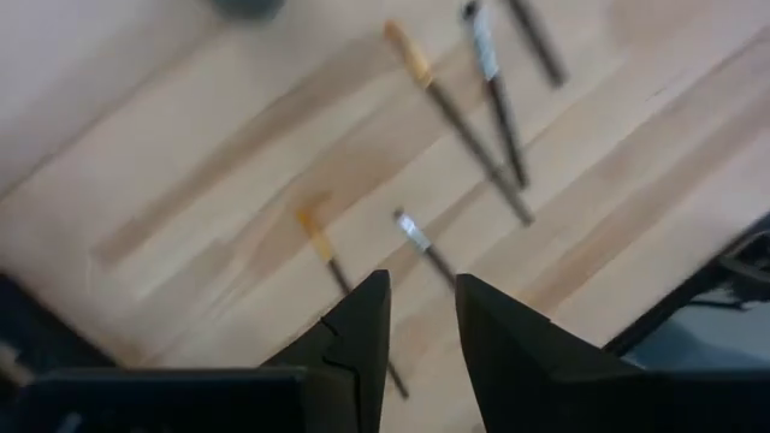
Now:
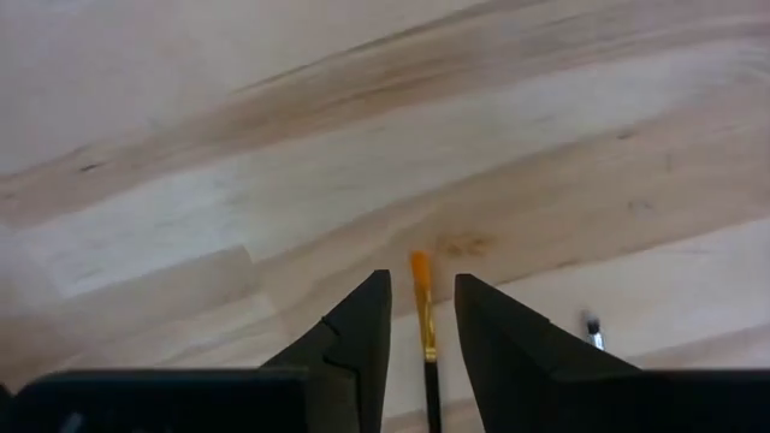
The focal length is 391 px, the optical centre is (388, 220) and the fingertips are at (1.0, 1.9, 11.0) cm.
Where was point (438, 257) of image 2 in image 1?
[309, 209]
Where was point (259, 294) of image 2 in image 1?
[233, 260]
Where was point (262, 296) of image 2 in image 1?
[235, 261]
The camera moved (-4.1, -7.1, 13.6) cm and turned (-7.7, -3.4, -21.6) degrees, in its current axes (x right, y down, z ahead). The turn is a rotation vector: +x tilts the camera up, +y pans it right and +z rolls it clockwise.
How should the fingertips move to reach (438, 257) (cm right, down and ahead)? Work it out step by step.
Same point in image 1: (309, 209)
Lens distortion: small
Without the rotation = (309, 209) rotated by (7.7, 3.4, 21.6) degrees = (351, 133)
Disparity in y = 133 - 257 = -124 px
Pixels from centre = 133 - 220 = -87 px
Depth = (focal length × move down - pixels from centre × move ahead) / disparity = (391 × (-7.1) - (-87) × 13.6) / (-124) = (-2776.1 - (-1183.2)) / (-124) = -1592.9 / (-124) = 12.8 cm
Right of the camera = (x - centre x) × depth / focal length = (438 - 388) × 12.8 / 391 = 1.6 cm
Down from the camera = (y - centre y) × depth / focal length = (257 - 220) × 12.8 / 391 = 1.2 cm
From the fingertips = (right, down, depth) - fingertips = (1.6, 1.2, 12.8) - (1.0, 1.9, 11.0) = (0.6, -0.7, 1.8) cm
Between the fingers? no
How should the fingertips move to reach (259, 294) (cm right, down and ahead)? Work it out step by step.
Same point in image 1: (233, 260)
Lens distortion: small
Without the rotation = (233, 260) rotated by (7.7, 3.4, 21.6) degrees = (264, 154)
Disparity in y = 154 - 294 = -140 px
Pixels from centre = 154 - 220 = -66 px
Depth = (focal length × move down - pixels from centre × move ahead) / disparity = (391 × (-7.1) - (-66) × 13.6) / (-140) = (-2776.1 - (-897.6)) / (-140) = -1878.5 / (-140) = 13.4 cm
Right of the camera = (x - centre x) × depth / focal length = (259 - 388) × 13.4 / 391 = -4.4 cm
Down from the camera = (y - centre y) × depth / focal length = (294 - 220) × 13.4 / 391 = 2.5 cm
From the fingertips = (right, down, depth) - fingertips = (-4.4, 2.5, 13.4) - (1.0, 1.9, 11.0) = (-5.4, 0.6, 2.4) cm
Between the fingers? no
